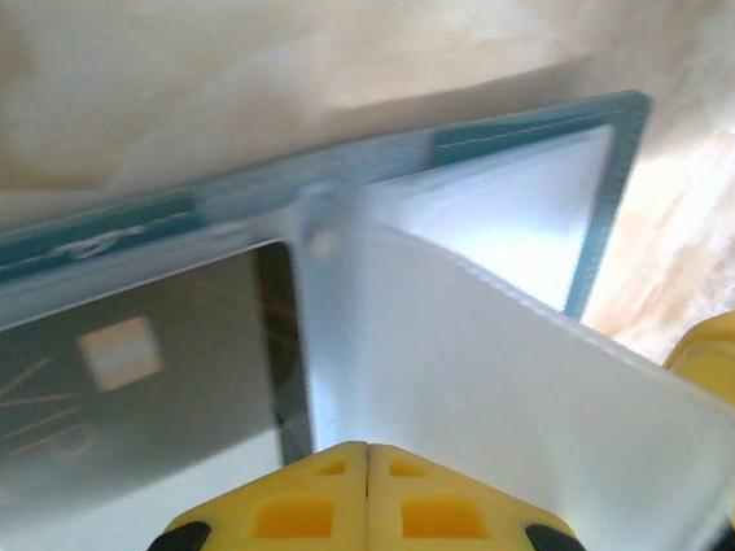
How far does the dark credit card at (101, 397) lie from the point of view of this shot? 7.6 centimetres
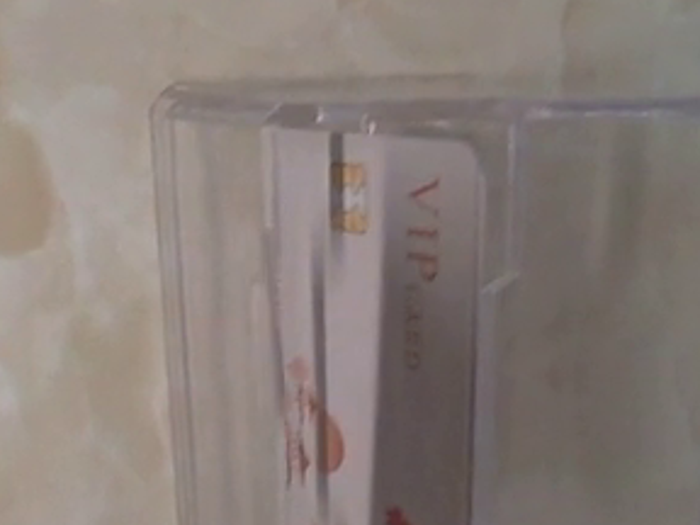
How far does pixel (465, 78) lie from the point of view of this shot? 18.9 centimetres
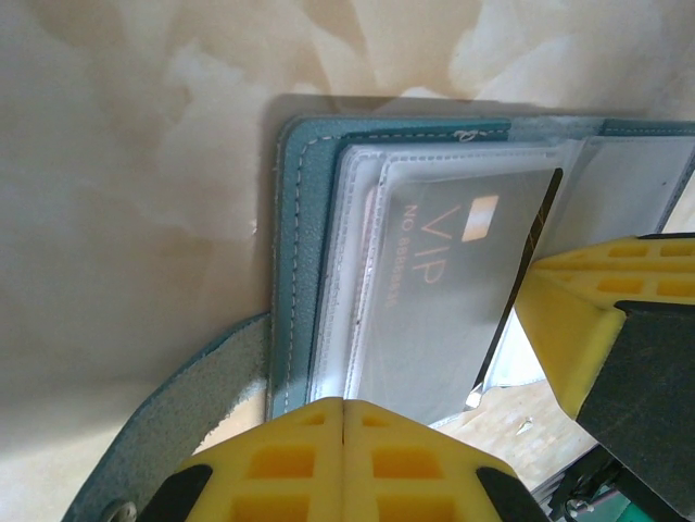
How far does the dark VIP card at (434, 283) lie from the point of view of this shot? 11.1 centimetres
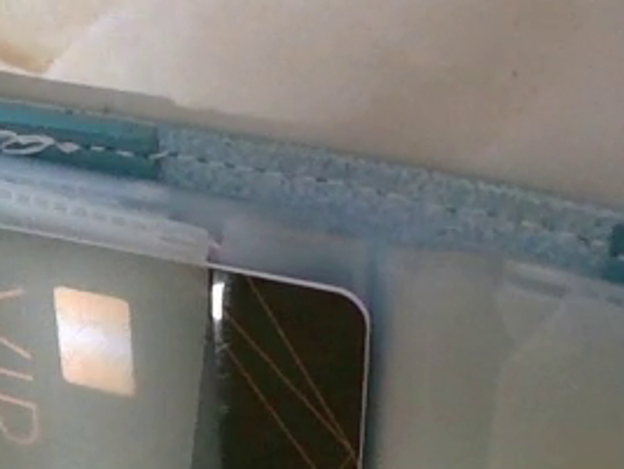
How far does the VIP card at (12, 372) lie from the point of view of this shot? 10.2 centimetres
